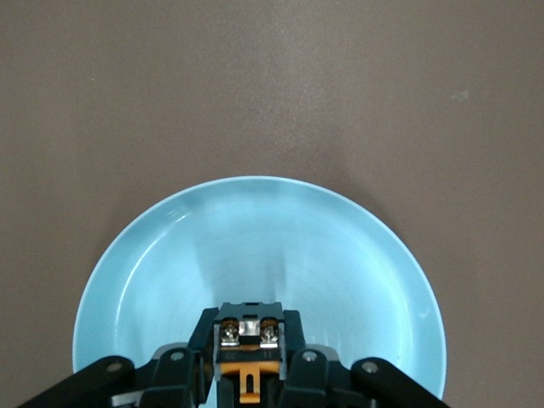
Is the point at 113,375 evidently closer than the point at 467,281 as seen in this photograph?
Yes

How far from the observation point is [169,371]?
106 mm

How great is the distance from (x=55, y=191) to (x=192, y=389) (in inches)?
5.62

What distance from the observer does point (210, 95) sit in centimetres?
18.3

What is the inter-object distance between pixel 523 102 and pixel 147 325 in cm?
23.1

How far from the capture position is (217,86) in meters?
0.183

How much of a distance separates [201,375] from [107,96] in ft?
0.483

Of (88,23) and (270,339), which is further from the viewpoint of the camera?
(88,23)

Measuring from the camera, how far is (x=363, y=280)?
0.179 m

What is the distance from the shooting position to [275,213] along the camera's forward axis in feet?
0.584

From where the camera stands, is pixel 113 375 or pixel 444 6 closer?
pixel 113 375

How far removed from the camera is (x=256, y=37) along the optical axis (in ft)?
0.595

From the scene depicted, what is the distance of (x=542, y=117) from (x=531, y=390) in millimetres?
149

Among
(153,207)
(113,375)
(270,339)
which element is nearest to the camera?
(113,375)

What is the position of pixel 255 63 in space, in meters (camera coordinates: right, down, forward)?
(-0.009, -0.073, 0.182)

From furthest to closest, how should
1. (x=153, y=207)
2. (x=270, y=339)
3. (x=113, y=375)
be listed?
(x=153, y=207) > (x=270, y=339) > (x=113, y=375)

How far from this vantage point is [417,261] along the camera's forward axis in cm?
18.6

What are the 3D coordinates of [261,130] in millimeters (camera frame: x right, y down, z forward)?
(-6, -39, 183)

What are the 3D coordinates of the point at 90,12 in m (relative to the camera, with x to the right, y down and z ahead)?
(-0.095, -0.100, 0.182)

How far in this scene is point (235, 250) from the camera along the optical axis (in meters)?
0.181

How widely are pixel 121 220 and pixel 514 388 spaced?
0.235 m

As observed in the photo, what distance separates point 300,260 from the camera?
180mm

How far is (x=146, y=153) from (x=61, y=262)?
77 mm
